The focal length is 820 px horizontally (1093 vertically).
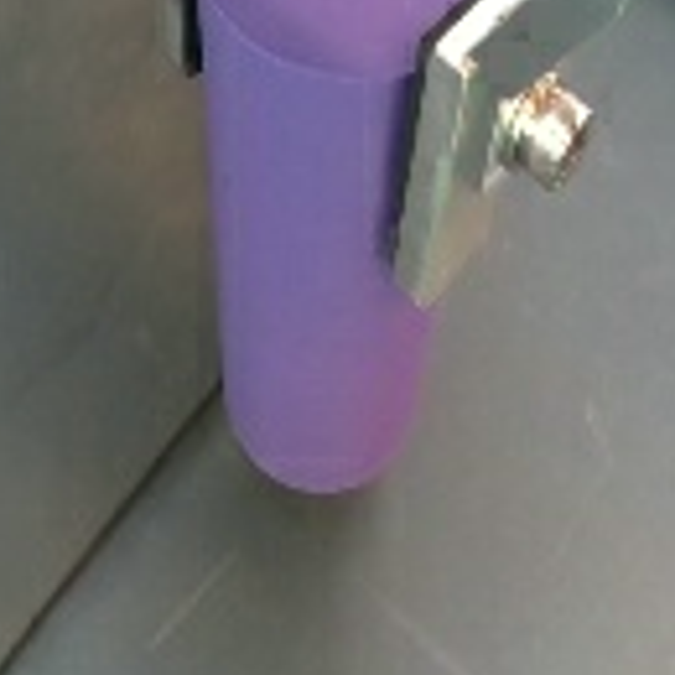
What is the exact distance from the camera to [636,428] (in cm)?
25.3

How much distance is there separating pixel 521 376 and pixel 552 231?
1.94 inches

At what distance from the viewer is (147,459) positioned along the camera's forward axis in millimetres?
220

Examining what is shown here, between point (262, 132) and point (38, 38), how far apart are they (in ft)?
0.305

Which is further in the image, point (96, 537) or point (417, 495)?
point (417, 495)

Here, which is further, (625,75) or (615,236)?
(625,75)

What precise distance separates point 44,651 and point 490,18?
0.530 feet

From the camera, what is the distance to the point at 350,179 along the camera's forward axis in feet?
0.454

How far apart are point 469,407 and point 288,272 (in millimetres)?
110

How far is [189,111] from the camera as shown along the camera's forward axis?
0.228 m

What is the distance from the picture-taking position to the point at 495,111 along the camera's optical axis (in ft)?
0.398

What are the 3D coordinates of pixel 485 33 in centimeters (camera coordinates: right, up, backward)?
(2.1, 3.2, -11.6)

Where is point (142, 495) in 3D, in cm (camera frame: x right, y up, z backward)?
(-5.5, -3.3, -22.6)

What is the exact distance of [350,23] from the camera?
0.130 metres

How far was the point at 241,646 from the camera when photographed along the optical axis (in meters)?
0.211

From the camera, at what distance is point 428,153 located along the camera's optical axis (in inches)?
4.96

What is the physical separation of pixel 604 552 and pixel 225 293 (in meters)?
0.125

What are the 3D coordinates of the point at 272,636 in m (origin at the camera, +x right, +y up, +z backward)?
(-0.017, -0.058, -0.213)

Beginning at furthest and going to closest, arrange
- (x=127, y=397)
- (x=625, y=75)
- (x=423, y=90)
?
(x=625, y=75)
(x=127, y=397)
(x=423, y=90)

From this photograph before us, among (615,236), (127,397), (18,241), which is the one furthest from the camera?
(615,236)

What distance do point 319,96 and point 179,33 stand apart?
42 mm

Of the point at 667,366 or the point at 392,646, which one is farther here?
the point at 667,366

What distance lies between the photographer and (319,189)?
0.140 metres
